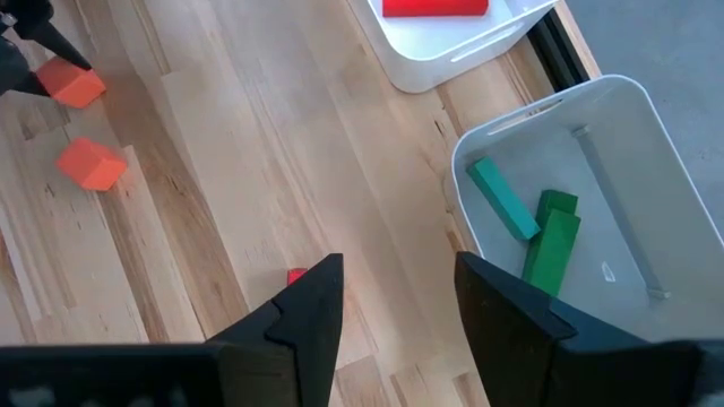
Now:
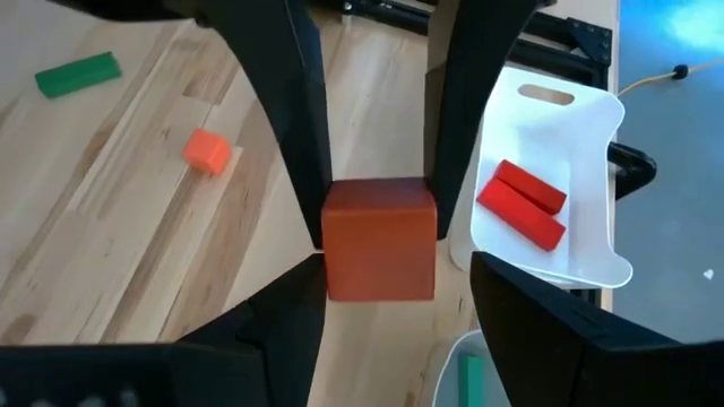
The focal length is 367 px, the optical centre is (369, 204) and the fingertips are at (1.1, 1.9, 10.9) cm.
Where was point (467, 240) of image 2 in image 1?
[397, 58]
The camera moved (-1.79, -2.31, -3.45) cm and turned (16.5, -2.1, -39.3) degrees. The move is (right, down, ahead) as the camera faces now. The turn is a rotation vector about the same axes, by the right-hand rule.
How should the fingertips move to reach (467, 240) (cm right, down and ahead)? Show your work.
Match in image 1: (397, 58)
Lens distortion: small
Corrected for the turn = (397, 58) rotated by (-16.5, 2.1, 39.3) degrees = (456, 214)
Shift in y = 214 - 240 = -26 px
Pixels from centre = 214 - 204 = 10 px
Depth = (focal length * move down - pixels from centre * move ahead) / shift = (367 * (-2.31) - 10 * (-3.45)) / (-26) = (-847.77 - (-34.5)) / (-26) = -813.27 / (-26) = 31.3 cm
Right of the camera = (x - centre x) * depth / focal length = (467 - 369) * 31.3 / 367 = 8.4 cm
Down from the camera = (y - centre y) * depth / focal length = (240 - 204) * 31.3 / 367 = 3.1 cm
From the fingertips = (right, down, depth) - fingertips = (8.4, 3.1, 31.3) - (1.1, 1.9, 10.9) = (7.3, 1.2, 20.4) cm
Would the fingertips close on that exact spot? no
